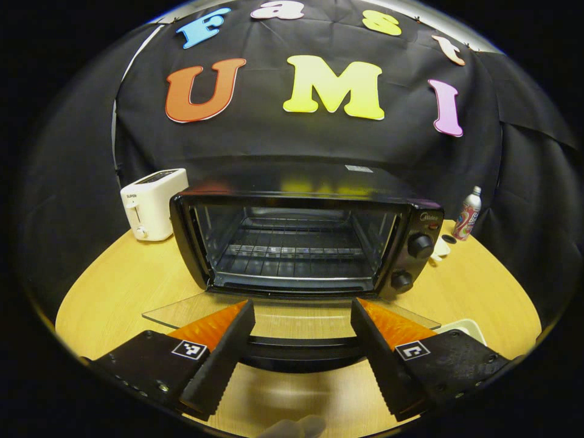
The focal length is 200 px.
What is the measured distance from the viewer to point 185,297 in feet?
0.848

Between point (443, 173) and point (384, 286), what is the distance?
0.625 metres

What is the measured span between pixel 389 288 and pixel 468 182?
0.739 metres

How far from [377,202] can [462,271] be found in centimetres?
33.8

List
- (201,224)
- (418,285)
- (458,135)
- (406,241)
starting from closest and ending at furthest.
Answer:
(406,241), (201,224), (418,285), (458,135)

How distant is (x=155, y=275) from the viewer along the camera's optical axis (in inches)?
11.46

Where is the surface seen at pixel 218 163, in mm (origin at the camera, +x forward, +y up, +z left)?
(568, 202, 239)

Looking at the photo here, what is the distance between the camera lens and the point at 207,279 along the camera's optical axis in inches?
9.76

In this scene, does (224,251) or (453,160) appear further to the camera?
(453,160)

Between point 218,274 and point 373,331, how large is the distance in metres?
0.236

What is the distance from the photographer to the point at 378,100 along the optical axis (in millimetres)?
475

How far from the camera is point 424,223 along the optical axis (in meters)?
0.180

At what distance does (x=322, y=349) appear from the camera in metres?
0.117

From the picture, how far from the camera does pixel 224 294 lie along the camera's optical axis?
0.851 feet

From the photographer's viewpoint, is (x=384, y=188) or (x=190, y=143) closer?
(x=384, y=188)

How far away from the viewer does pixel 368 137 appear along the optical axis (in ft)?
1.736

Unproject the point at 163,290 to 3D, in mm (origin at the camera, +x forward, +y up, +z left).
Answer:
(263, -138, 229)

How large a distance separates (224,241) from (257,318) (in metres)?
0.145

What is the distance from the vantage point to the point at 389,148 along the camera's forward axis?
53.6cm

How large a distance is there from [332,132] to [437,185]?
453 millimetres

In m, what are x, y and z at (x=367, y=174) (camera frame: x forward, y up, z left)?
(0.280, 0.081, -0.117)

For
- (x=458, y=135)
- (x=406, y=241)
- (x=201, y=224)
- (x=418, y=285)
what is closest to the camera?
(x=406, y=241)

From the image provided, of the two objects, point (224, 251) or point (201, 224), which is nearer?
point (201, 224)
